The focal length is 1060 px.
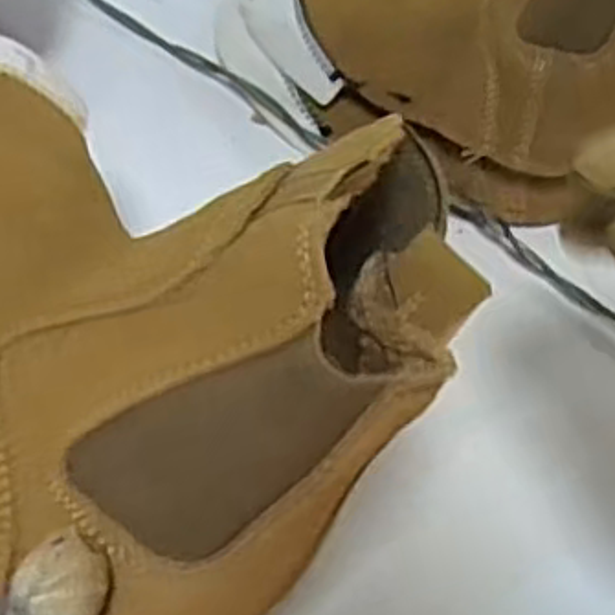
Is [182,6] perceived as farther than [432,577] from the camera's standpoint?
Yes

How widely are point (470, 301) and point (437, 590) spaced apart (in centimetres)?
17.8

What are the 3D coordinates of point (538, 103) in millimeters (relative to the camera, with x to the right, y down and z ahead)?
(99, -87, 449)

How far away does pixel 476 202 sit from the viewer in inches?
19.38

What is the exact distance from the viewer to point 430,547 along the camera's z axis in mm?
419

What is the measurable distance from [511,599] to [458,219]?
18.5cm

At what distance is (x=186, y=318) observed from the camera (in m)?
0.261

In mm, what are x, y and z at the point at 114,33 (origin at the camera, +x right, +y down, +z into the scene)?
(-105, -150, 597)

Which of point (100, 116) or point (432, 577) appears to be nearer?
point (432, 577)

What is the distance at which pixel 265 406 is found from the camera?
247 millimetres

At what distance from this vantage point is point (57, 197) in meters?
0.328

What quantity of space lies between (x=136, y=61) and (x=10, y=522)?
14.06 inches

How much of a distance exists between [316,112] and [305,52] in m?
0.031

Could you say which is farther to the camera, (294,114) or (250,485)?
(294,114)

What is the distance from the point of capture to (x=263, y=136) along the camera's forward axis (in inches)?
21.37

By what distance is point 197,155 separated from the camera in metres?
0.543

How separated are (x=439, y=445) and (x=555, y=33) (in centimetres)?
17.8

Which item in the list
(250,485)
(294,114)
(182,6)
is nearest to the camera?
(250,485)

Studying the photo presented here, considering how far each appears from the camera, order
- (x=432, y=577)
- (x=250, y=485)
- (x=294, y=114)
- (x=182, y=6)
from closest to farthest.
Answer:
(x=250, y=485) < (x=432, y=577) < (x=294, y=114) < (x=182, y=6)

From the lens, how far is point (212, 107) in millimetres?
560

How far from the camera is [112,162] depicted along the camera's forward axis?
0.544m

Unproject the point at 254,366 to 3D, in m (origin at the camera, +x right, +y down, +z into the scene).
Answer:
(-0.012, 0.014, 0.247)

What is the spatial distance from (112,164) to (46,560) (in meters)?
0.315
